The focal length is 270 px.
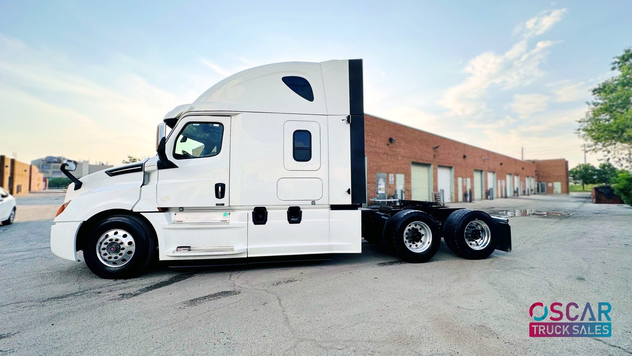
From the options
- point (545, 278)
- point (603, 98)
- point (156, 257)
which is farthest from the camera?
point (603, 98)

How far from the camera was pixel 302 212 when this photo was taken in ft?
15.3

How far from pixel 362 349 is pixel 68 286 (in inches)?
174

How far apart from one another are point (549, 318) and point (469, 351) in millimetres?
1384

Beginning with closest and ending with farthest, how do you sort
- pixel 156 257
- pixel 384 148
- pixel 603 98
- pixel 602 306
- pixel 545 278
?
1. pixel 602 306
2. pixel 545 278
3. pixel 156 257
4. pixel 384 148
5. pixel 603 98

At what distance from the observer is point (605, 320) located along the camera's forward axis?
2932 millimetres

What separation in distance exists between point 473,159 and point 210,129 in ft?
106

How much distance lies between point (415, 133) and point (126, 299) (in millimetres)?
22044

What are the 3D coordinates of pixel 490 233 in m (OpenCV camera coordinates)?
(3.57, 1.13, 5.54)

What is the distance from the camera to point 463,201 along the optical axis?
1100 inches

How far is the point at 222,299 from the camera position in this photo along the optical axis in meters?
3.52

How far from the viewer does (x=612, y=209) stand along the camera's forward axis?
17.2 m

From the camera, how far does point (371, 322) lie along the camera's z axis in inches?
113

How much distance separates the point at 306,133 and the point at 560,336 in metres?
4.07

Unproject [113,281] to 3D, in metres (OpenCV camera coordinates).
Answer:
(-3.13, 1.61, 4.20)

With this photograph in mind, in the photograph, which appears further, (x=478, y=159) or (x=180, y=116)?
(x=478, y=159)

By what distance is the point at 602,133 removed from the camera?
26297mm

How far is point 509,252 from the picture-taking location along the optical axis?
6.03 meters

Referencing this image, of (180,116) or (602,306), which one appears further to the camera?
(180,116)

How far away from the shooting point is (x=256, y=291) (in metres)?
3.76

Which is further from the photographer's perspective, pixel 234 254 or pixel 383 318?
pixel 234 254

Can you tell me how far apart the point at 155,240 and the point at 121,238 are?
18.5 inches

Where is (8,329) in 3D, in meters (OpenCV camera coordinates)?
(-3.19, 1.57, 2.81)
